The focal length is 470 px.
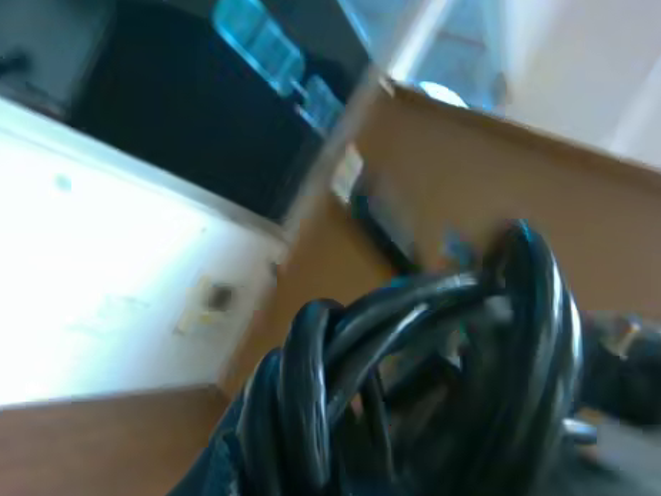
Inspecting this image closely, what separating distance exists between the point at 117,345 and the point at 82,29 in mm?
480

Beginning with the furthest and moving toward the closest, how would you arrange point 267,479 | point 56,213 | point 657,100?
1. point 657,100
2. point 56,213
3. point 267,479

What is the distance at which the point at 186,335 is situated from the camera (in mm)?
888

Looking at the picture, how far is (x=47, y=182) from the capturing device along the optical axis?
0.529m

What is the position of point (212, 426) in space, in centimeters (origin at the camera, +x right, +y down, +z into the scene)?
(-23.0, 34.6, 88.4)

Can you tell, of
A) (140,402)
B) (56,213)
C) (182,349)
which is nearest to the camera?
(56,213)

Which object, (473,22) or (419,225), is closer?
(419,225)

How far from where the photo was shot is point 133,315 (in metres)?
0.746

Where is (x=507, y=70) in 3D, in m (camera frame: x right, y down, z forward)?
(0.686, -0.689, 1.843)

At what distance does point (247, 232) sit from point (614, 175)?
65.5 centimetres

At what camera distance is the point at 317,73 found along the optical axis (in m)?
0.919

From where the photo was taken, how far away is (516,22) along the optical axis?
1.616 m

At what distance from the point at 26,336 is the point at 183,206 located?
289 mm

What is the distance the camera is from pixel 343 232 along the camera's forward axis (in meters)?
1.024

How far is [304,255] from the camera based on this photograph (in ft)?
3.457

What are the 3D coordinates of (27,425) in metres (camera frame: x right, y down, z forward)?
(-0.424, 0.248, 0.618)

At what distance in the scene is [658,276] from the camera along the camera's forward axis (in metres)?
0.767

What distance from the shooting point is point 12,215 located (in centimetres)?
51.1

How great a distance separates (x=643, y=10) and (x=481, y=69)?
76.4 cm

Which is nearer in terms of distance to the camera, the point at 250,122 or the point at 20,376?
the point at 20,376

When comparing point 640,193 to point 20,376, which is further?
point 640,193

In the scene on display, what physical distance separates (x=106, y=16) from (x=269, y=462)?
0.626 meters

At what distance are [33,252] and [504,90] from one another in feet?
6.267
